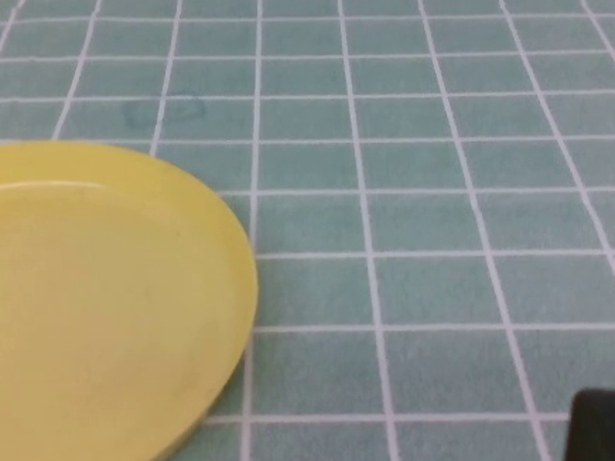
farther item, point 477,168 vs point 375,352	Point 477,168.
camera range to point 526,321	326 mm.
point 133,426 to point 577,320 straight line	168 mm.
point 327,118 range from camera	424 mm.
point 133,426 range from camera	285 mm.
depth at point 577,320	328 mm.
